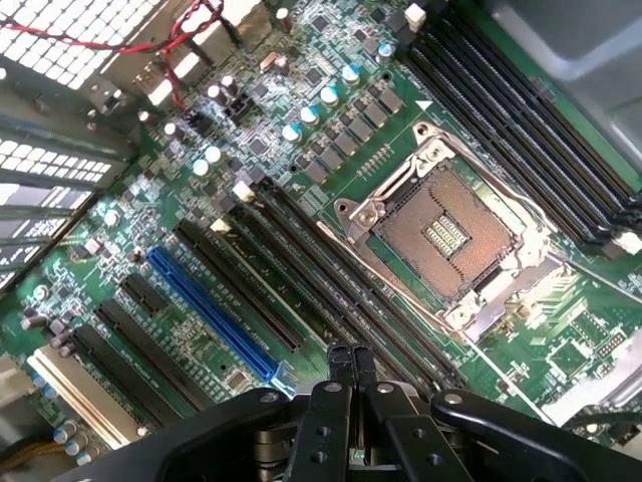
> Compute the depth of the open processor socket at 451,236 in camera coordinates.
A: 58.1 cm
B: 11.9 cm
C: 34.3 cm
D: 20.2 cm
D: 20.2 cm
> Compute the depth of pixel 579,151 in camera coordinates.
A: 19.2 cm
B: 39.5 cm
A: 19.2 cm
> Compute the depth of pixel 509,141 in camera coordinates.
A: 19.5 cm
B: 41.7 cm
A: 19.5 cm
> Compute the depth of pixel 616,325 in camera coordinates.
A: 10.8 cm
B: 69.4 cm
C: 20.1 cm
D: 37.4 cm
C: 20.1 cm
